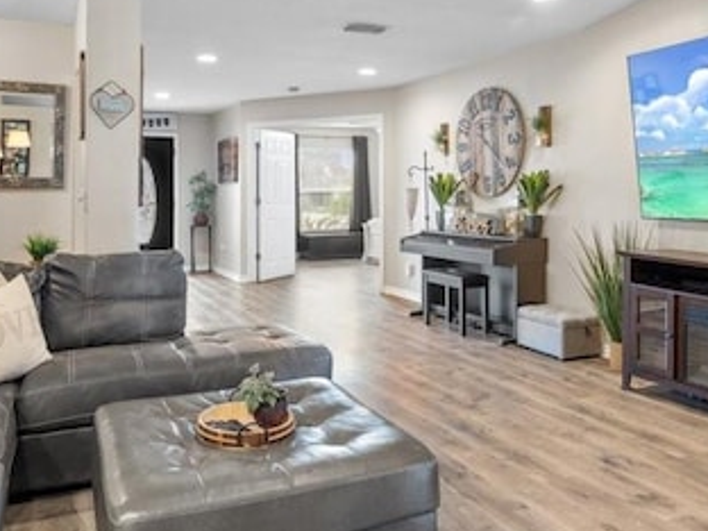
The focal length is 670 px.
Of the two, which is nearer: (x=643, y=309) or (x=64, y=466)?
(x=64, y=466)

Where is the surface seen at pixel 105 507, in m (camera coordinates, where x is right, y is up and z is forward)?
(-0.63, -0.60, 1.74)

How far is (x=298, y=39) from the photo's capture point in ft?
16.9

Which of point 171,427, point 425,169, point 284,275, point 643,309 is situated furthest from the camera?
point 284,275

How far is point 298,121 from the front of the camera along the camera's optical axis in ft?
26.2

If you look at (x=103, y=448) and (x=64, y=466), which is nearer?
(x=103, y=448)

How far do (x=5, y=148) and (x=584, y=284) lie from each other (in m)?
4.26

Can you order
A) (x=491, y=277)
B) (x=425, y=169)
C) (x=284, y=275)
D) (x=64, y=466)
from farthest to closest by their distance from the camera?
(x=284, y=275), (x=425, y=169), (x=491, y=277), (x=64, y=466)

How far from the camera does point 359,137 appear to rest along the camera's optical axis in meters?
11.3

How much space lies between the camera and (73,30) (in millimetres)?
4603

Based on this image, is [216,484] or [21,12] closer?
[216,484]

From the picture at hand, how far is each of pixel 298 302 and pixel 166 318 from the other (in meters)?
3.92

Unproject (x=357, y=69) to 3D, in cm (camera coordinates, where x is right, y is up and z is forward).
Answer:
(2, 193, 636)

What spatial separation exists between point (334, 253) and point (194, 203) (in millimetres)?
2689

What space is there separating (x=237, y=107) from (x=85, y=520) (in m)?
6.69

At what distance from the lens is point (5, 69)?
14.6ft

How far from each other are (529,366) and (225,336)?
2.32 meters

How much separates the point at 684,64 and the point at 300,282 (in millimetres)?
5570

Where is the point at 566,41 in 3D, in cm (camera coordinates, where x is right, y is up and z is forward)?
(162, 173, 505)

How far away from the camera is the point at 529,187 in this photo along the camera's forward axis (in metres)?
5.30

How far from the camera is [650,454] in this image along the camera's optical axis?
10.4 feet

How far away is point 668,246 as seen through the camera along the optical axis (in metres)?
4.37

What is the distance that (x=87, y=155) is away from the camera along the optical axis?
3653 mm
